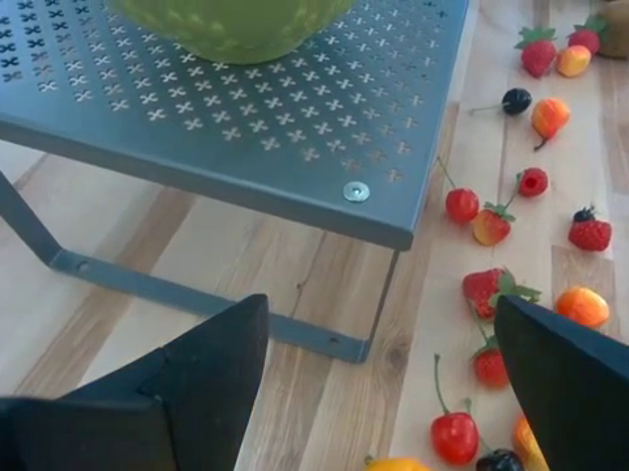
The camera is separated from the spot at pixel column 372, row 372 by 25 cm.
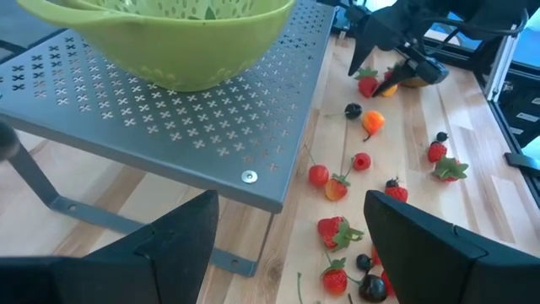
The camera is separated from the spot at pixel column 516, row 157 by 42 cm.
